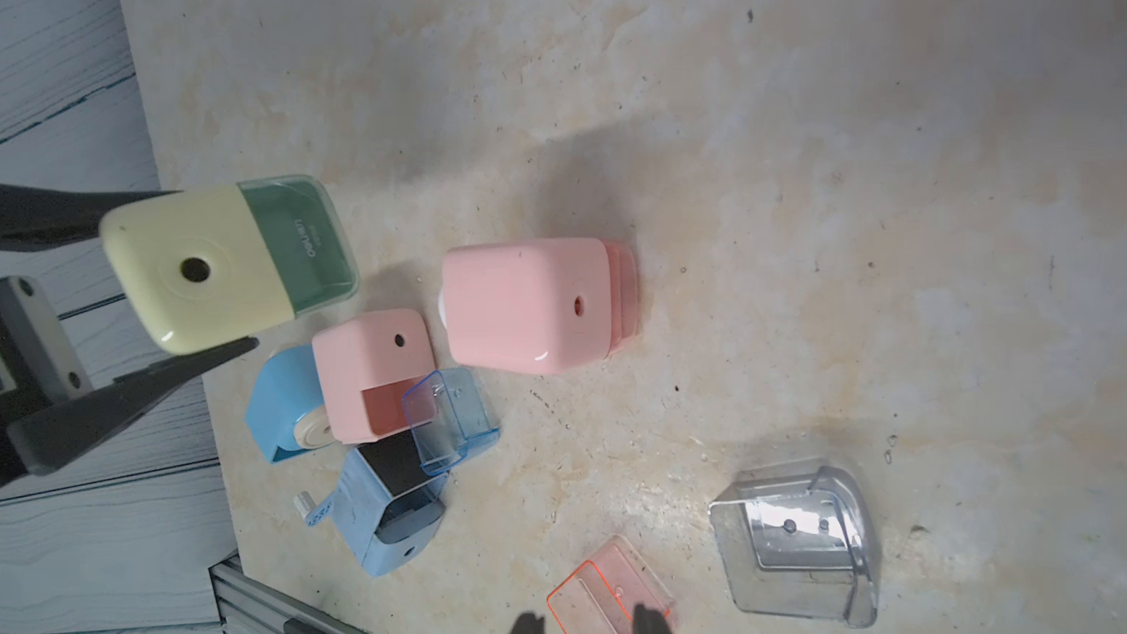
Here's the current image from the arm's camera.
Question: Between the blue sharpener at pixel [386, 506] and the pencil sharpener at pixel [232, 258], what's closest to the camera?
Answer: the pencil sharpener

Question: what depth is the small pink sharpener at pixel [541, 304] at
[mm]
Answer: 197 mm

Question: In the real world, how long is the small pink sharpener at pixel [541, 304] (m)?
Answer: 0.096 m

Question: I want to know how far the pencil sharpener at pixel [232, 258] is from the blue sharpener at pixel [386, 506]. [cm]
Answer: 22.2 cm

